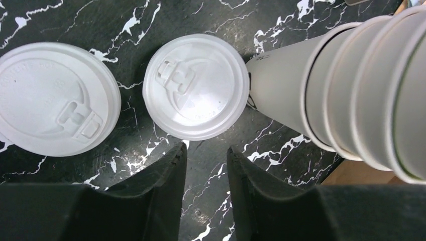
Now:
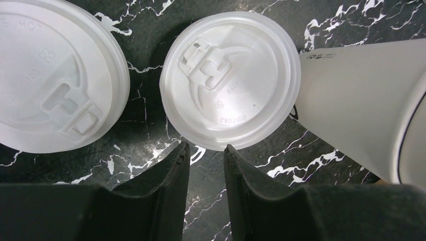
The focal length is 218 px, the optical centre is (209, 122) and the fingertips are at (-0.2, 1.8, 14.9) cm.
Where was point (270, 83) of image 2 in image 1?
[226, 82]
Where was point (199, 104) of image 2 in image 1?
[176, 106]
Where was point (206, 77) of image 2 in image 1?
[177, 84]
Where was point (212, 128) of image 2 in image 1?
[190, 124]
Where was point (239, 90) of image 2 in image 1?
[205, 91]
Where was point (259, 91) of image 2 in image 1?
[221, 90]
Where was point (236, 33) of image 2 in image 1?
[195, 49]
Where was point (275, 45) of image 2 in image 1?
[225, 55]
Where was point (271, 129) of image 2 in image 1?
[235, 119]
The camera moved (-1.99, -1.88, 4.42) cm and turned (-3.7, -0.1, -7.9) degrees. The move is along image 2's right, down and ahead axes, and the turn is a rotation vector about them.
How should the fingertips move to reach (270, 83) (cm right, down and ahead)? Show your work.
In image 1: (226, 82)
Lens distortion: small
With the camera's turn undone = (226, 82) rotated by (3.7, 0.1, 7.9) degrees = (233, 70)
Shift in x = 233 − 270 = -37 px
Pixels from centre = 233 − 209 = 24 px
Depth = (focal length × move right − pixels from centre × move ahead) ÷ shift = (218 × (-1.99) − 24 × 4.42) ÷ (-37) = (-433.82 − 106.08) ÷ (-37) = -539.9 ÷ (-37) = 14.6 cm
Right of the camera = (x − centre x) × depth ÷ focal length = (270 − 209) × 14.6 ÷ 218 = 4.1 cm
Down from the camera = (y − centre y) × depth ÷ focal length = (83 − 122) × 14.6 ÷ 218 = -2.6 cm
Offset = (right, down, depth) − fingertips = (4.1, -2.6, 14.6) − (-0.2, 1.8, 14.9) = (4.3, -4.4, -0.3) cm
Between the fingers? no
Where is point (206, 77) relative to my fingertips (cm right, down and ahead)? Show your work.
In image 1: (177, 84)
Lens distortion: small
With the camera's turn undone = (177, 84) rotated by (3.7, 0.1, 7.9) degrees = (184, 65)
Shift in x = 184 − 206 = -22 px
Pixels from centre = 184 − 209 = -25 px
Depth = (focal length × move right − pixels from centre × move ahead) ÷ shift = (218 × (-1.99) − (-25) × 4.42) ÷ (-22) = (-433.82 − (-110.5)) ÷ (-22) = -323.32 ÷ (-22) = 14.7 cm
Right of the camera = (x − centre x) × depth ÷ focal length = (206 − 209) × 14.7 ÷ 218 = -0.2 cm
Down from the camera = (y − centre y) × depth ÷ focal length = (77 − 122) × 14.7 ÷ 218 = -3.0 cm
Offset = (right, down, depth) − fingertips = (-0.2, -3.0, 14.7) − (-0.2, 1.8, 14.9) = (0.0, -4.8, -0.2) cm
Between the fingers? no
